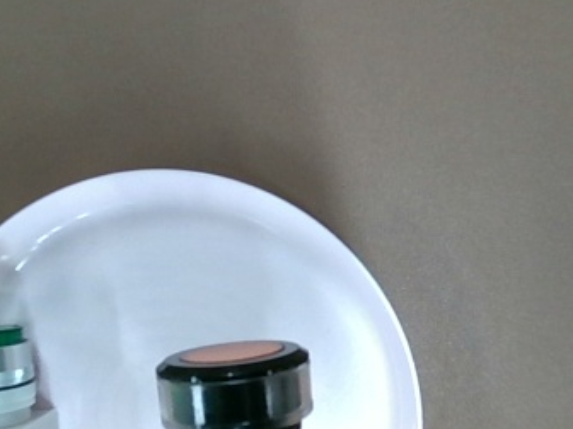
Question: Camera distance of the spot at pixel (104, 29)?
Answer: ~0.251 m

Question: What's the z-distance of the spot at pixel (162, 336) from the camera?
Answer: ~0.245 m

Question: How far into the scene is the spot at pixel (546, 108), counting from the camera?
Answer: ~0.245 m

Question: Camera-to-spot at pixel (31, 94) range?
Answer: ~0.252 m

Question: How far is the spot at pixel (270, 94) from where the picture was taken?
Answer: ~0.249 m

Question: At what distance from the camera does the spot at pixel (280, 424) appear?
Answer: ~0.133 m

